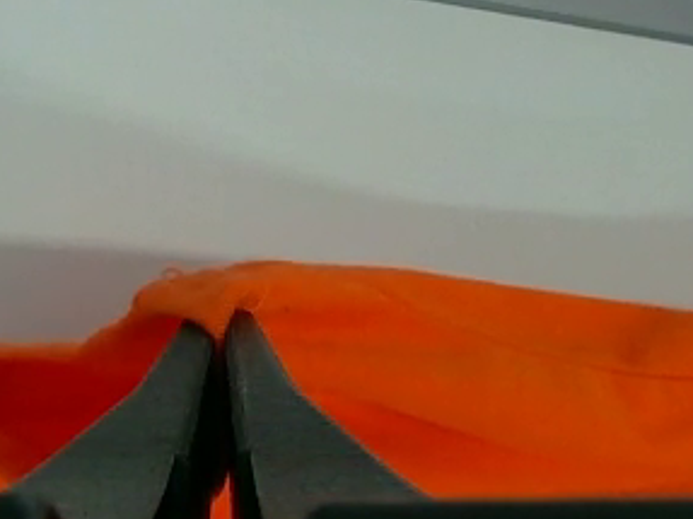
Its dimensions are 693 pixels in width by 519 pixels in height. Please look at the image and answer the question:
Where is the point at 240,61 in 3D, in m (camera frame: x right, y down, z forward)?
(-0.041, -0.072, 0.349)

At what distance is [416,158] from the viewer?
1.238ft

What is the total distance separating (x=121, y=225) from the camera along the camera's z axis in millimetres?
313

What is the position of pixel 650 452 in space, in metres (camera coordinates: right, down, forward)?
(0.102, 0.067, 0.346)

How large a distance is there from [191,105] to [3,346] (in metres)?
0.114

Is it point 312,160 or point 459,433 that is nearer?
point 459,433

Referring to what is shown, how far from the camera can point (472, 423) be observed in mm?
308

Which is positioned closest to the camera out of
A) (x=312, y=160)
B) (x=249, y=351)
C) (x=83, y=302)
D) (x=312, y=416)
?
(x=312, y=416)

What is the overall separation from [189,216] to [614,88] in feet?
0.703

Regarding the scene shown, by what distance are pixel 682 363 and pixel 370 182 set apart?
12.7 centimetres

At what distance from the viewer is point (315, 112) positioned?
14.16 inches

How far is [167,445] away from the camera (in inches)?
3.58

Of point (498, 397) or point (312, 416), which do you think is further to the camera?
point (498, 397)

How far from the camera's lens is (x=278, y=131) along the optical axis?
0.350m

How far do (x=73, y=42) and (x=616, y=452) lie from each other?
9.14 inches

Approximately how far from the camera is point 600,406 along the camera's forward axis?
0.332 meters

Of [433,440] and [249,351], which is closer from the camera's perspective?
[249,351]

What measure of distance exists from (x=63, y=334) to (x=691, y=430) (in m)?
0.220

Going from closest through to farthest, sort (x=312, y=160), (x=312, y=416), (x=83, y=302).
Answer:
(x=312, y=416), (x=83, y=302), (x=312, y=160)

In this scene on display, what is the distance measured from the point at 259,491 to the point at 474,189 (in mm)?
315

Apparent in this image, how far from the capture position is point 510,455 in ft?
1.042

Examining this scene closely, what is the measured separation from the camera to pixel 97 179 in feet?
1.023

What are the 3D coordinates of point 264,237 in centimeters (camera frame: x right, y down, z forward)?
(-3.1, -0.6, 33.7)
